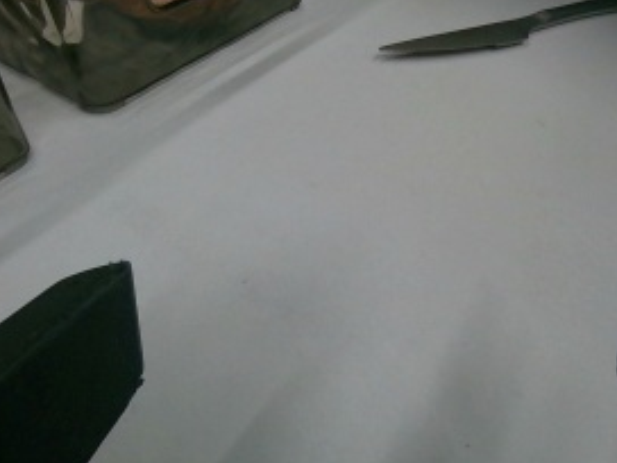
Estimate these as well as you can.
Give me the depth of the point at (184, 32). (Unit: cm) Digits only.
22.5
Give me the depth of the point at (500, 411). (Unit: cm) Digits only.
13.6
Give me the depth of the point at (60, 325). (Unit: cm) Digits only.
6.4
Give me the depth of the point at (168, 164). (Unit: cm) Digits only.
19.3
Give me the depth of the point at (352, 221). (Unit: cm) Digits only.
18.0
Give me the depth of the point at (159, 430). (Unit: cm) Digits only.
12.7
